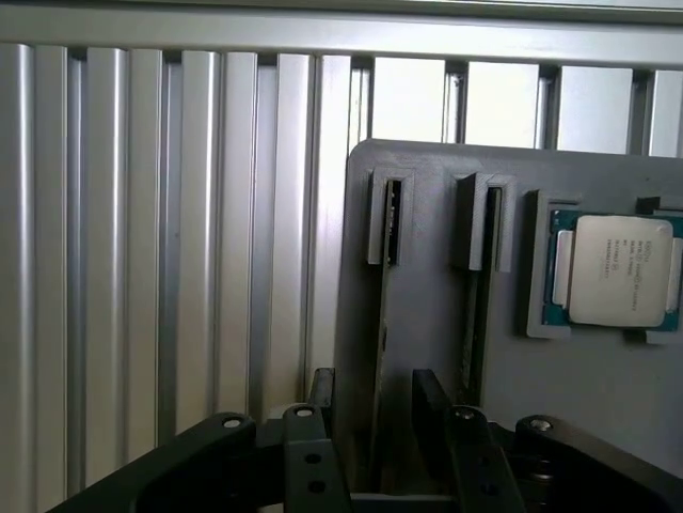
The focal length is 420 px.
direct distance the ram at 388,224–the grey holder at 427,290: 0.040 m
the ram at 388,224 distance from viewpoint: 0.150 m
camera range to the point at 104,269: 0.181 m
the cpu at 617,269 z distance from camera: 0.159 m
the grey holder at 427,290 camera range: 0.174 m
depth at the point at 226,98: 0.178 m
